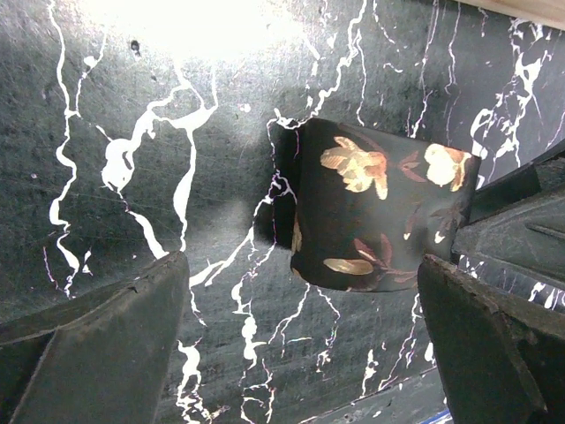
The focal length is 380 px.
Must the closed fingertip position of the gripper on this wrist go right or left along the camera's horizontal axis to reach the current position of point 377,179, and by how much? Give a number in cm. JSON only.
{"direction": "right", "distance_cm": 3.1}

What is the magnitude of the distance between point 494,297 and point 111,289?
4.01 inches

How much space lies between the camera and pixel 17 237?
0.486ft

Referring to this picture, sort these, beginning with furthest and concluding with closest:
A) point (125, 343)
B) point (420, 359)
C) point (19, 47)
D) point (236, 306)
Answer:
point (420, 359) → point (236, 306) → point (19, 47) → point (125, 343)

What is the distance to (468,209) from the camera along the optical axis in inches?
7.01

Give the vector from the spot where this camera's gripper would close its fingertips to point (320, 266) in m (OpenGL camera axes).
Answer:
(0.008, -0.004, -0.014)

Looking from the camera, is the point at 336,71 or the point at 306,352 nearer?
the point at 336,71

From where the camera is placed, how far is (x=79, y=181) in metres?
0.15

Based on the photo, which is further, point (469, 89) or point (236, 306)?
point (469, 89)

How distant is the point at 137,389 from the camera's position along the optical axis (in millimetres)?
107

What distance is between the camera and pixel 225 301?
19.9cm

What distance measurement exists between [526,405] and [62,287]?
0.17 metres

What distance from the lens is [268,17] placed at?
16.1cm

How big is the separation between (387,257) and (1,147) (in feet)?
0.49

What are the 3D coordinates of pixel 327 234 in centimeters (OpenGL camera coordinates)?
(1.9, -0.9, -16.0)

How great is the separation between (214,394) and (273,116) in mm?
156

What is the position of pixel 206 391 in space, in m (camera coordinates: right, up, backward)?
(-0.042, -0.100, -0.214)

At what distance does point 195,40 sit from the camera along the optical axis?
15.2 cm

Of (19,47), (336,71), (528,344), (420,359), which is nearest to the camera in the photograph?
(528,344)

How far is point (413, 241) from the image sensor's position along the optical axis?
0.16 m

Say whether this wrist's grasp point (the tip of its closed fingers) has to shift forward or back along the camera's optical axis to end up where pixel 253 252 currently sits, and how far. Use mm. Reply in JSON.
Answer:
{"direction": "forward", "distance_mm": 48}

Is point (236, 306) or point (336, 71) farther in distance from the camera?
point (236, 306)

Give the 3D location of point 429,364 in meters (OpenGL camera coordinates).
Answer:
(0.125, -0.129, -0.313)

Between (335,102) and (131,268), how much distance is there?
0.12m

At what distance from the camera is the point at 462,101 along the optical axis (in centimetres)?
22.7

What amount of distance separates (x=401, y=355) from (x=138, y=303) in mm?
240

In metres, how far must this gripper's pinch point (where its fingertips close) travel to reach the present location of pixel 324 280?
0.02
